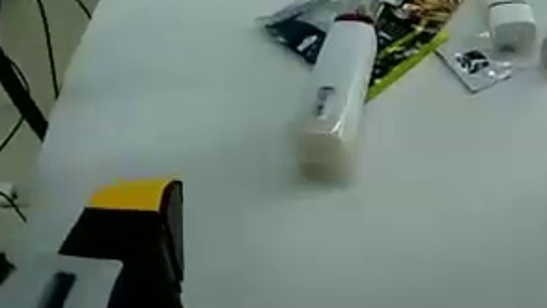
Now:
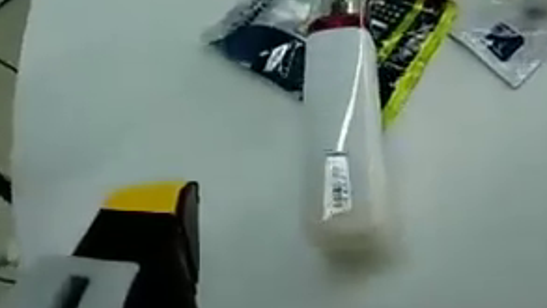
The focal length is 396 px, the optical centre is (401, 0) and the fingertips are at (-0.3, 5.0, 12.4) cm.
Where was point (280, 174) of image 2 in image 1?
[283, 117]
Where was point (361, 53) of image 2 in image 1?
[365, 41]
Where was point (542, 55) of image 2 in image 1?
[502, 75]
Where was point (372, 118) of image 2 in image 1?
[359, 78]
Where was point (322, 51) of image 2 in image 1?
[337, 35]
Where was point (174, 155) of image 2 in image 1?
[206, 97]
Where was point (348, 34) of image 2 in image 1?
[360, 26]
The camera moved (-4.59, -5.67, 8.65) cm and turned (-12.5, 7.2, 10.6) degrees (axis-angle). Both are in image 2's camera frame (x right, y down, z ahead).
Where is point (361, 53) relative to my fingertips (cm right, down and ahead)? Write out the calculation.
Same point in image 1: (365, 41)
Lens distortion: small
Without the rotation = (365, 41) rotated by (12.5, -7.2, -10.6) degrees = (314, -35)
Parallax in y = -35 - 53 = -88 px
Pixels from centre = -35 - 0 = -35 px
Depth = (focal length * move down - pixels from centre * move ahead) / parallax = (396 * (-5.67) - (-35) * 8.65) / (-88) = (-2245.32 - (-302.75)) / (-88) = -1942.57 / (-88) = 22.1 cm
Right of the camera = (x - centre x) * depth / focal length = (361 - 401) * 22.1 / 396 = -2.2 cm
Down from the camera = (y - centre y) * depth / focal length = (53 - 0) * 22.1 / 396 = 3.0 cm
Offset = (right, down, depth) - fingertips = (-2.2, 3.0, 22.1) - (-0.3, 5.0, 12.4) = (-1.9, -2.0, 9.7) cm
Between the fingers? no
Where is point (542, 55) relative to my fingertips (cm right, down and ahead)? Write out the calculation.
Same point in image 1: (502, 75)
Lens distortion: small
Without the rotation = (502, 75) rotated by (12.5, -7.2, -10.6) degrees = (453, -27)
Parallax in x = 453 - 542 = -89 px
Pixels from centre = 453 - 401 = 52 px
Depth = (focal length * move right - pixels from centre * move ahead) / parallax = (396 * (-4.59) - 52 * 8.65) / (-89) = (-1817.64 - 449.8) / (-89) = -2267.44 / (-89) = 25.5 cm
Right of the camera ~ 9.6 cm
Down from the camera ~ 3.7 cm
Offset = (right, down, depth) - fingertips = (9.6, 3.7, 25.5) - (-0.3, 5.0, 12.4) = (9.9, -1.3, 13.1) cm
Between the fingers? no
